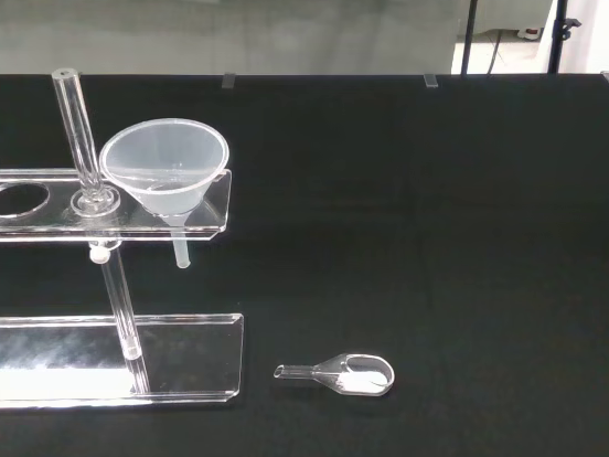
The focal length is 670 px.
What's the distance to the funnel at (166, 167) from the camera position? 50.8 centimetres
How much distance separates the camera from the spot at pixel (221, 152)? 48.2 centimetres
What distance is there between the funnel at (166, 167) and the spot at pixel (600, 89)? 76.2 centimetres
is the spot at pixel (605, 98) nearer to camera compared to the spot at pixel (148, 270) No
